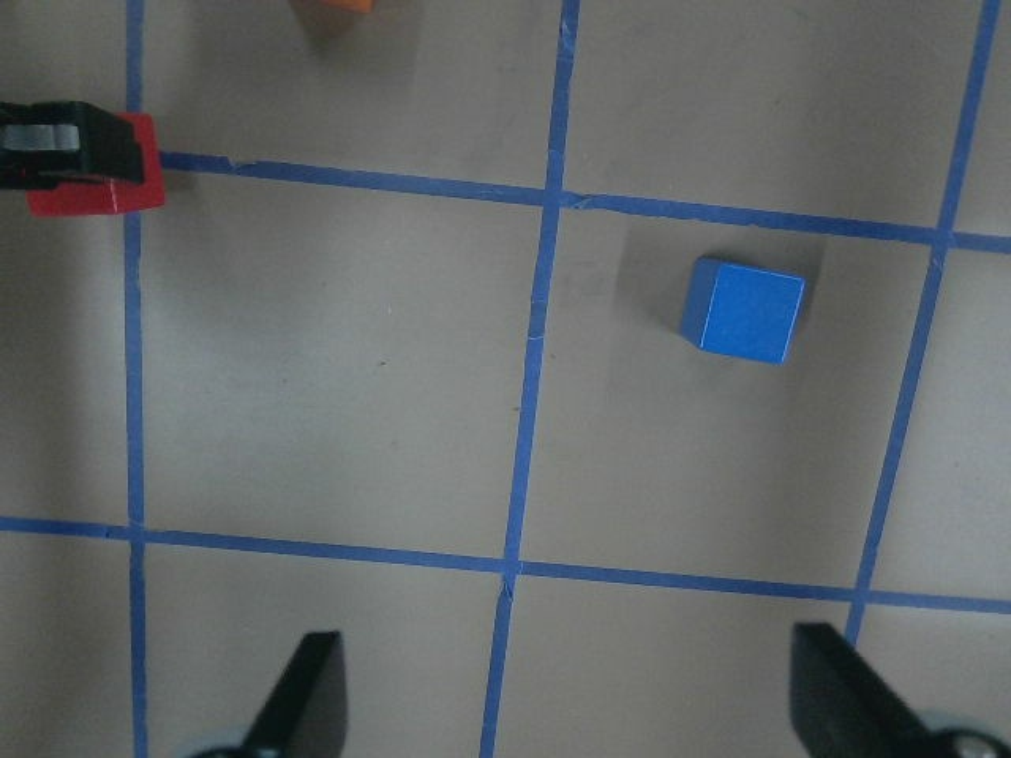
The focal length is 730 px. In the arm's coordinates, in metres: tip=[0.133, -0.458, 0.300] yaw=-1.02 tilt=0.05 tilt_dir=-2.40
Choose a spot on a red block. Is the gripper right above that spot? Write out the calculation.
Red block: pixel (106, 198)
Where the gripper would land: (523, 393)
Error right in the image: about -0.199 m
Error up in the image: about 0.117 m
Image right, in the arm's axes = (cos(yaw), sin(yaw)) = (cos(-1.02), sin(-1.02)) = (0.523, -0.852)
Image up, in the arm's axes = (-sin(yaw), cos(yaw)) = (0.852, 0.523)
Move = error right * image right + error up * image up = -0.199 * (0.523, -0.852) + 0.117 * (0.852, 0.523) = (-0.004, 0.231) m
Goal = tip + move = (0.133, -0.458) + (-0.004, 0.231) = (0.129, -0.227) m
Length of the move = sqrt((-0.004)^2 + 0.231^2) = 0.231 m
Lined up (within 0.02 m)? 0.231 >= 0.02, so no
